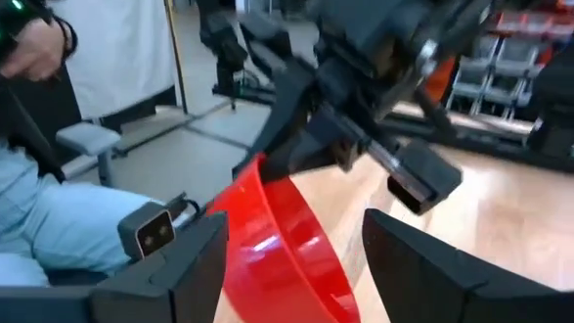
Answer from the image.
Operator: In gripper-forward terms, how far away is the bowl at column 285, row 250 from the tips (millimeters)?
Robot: 26
